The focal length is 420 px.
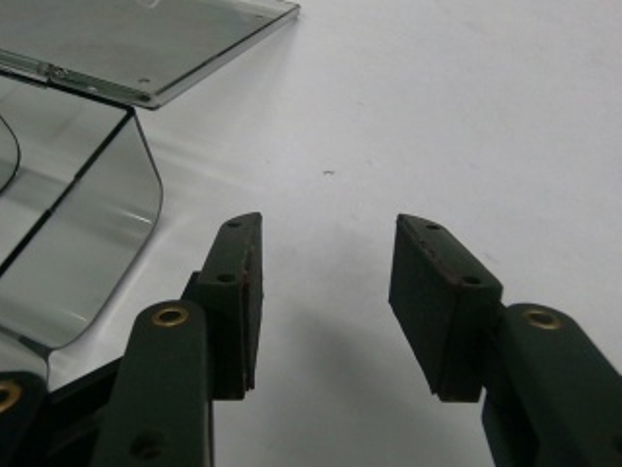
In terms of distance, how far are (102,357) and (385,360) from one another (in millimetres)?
83

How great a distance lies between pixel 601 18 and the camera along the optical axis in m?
0.216

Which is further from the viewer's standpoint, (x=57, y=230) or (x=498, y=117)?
(x=498, y=117)

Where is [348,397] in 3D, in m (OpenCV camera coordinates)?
(0.010, 0.046, 0.118)

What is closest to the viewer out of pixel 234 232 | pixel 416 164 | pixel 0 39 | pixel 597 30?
pixel 234 232

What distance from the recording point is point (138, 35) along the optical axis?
19.6 cm

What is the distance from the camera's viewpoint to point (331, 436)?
0.112m

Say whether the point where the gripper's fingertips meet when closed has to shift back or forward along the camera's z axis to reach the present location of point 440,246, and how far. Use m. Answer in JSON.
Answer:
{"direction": "back", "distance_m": 0.027}

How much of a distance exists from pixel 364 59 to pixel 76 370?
0.168m

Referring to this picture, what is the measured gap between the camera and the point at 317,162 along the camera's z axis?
0.528ft

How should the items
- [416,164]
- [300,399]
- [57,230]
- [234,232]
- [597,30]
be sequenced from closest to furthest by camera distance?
[234,232] < [300,399] < [57,230] < [416,164] < [597,30]

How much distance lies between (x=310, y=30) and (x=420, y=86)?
61 mm

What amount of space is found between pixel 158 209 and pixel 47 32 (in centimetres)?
12.3

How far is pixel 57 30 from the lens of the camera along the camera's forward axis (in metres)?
0.196

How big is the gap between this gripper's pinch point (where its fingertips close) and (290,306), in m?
0.025

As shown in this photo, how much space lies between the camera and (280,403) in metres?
0.116

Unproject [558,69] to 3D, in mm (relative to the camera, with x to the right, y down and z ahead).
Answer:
(112, -74, 195)

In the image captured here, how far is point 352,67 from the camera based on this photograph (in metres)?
0.190

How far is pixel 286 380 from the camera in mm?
119

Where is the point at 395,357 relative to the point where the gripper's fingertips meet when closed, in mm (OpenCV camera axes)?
(21, 28, 12)

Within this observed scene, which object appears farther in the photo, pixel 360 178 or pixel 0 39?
pixel 0 39

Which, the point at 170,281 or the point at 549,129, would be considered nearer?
the point at 170,281

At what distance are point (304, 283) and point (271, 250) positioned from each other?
1.6cm

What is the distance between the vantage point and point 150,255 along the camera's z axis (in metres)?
0.137

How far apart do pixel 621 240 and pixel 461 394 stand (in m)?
0.111

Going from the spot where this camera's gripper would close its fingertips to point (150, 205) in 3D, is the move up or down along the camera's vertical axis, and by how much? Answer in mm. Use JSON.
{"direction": "up", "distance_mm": 19}

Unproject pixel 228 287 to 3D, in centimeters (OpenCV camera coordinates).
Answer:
(-1.4, 0.9, 7.1)
